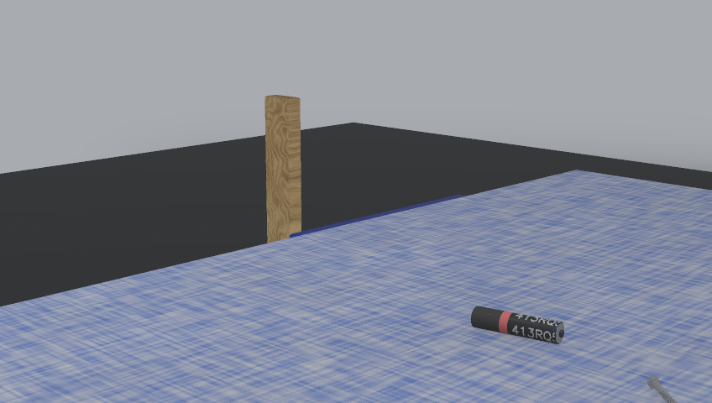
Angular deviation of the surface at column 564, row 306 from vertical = 90 deg
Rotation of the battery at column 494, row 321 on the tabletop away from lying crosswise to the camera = 34 deg
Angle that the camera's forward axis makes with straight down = 78 deg
